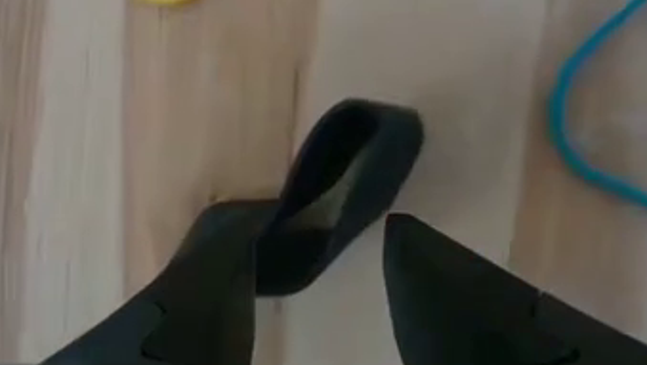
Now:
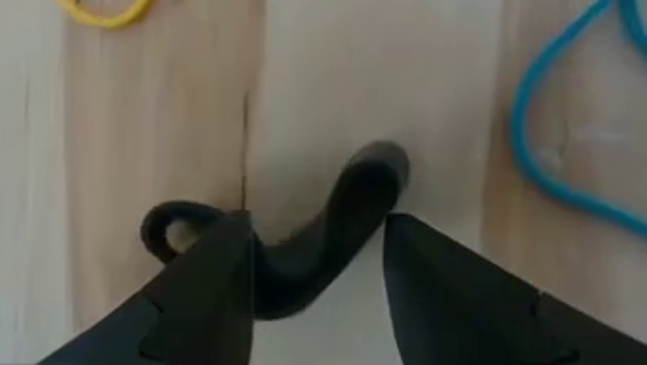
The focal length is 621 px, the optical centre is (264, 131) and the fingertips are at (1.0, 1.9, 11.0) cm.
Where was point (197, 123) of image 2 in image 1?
[248, 96]
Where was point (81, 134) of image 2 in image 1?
[137, 104]
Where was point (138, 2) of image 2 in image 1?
out of view
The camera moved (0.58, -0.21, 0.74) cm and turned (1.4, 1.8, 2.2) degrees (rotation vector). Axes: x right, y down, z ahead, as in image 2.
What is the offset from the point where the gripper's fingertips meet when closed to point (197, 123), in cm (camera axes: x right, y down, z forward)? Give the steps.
Same point in image 1: (248, 96)
Lens distortion: small
Without the rotation = (248, 96) rotated by (-1.4, -1.8, -2.2) degrees = (227, 112)
Disparity in x = 227 - 197 = 30 px
Pixels from centre = 227 - 264 = -37 px
Depth = (focal length * move right - pixels from centre * move ahead) / disparity = (621 * 0.58 - (-37) * 0.74) / 30 = (360.18 - (-27.38)) / 30 = 387.56 / 30 = 12.9 cm
Right of the camera = (x - centre x) * depth / focal length = (197 - 264) * 12.9 / 621 = -1.4 cm
Down from the camera = (y - centre y) * depth / focal length = (123 - 131) * 12.9 / 621 = -0.2 cm
From the fingertips = (right, down, depth) - fingertips = (-1.4, -0.2, 12.9) - (1.0, 1.9, 11.0) = (-2.4, -2.1, 1.9) cm
Between the fingers? no
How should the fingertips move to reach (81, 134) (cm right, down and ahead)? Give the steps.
Same point in image 1: (137, 104)
Lens distortion: small
Without the rotation = (137, 104) rotated by (-1.4, -1.8, -2.2) degrees = (116, 124)
Disparity in x = 116 - 81 = 35 px
Pixels from centre = 116 - 264 = -148 px
Depth = (focal length * move right - pixels from centre * move ahead) / disparity = (621 * 0.58 - (-148) * 0.74) / 35 = (360.18 - (-109.52)) / 35 = 469.7 / 35 = 13.4 cm
Right of the camera = (x - centre x) * depth / focal length = (81 - 264) * 13.4 / 621 = -3.9 cm
Down from the camera = (y - centre y) * depth / focal length = (134 - 131) * 13.4 / 621 = 0.1 cm
From the fingertips = (right, down, depth) - fingertips = (-3.9, 0.1, 13.4) - (1.0, 1.9, 11.0) = (-4.9, -1.8, 2.4) cm
Between the fingers? no
